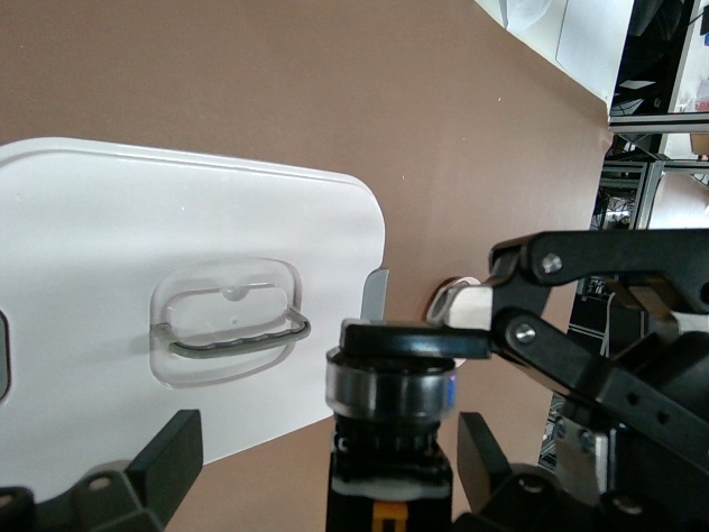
Estimate depth: pixel (9,211). (Unit: centimetres)
Answer: 22.5 cm.
Range to pixel (21,216) (centimetres)?
Answer: 22.9 cm.
Checking: how far is pixel (580,455) from my camera right now (centimetres)?
Answer: 15.2 cm.
closer one? pixel (660,382) / pixel (381,57)
Answer: Pixel (660,382).
What's the depth to pixel (654,379) (centimetres)?
Answer: 14.0 cm.
Guess how far pixel (399,485) is from the lens. (Unit: centimetres)
Answer: 13.1 cm.
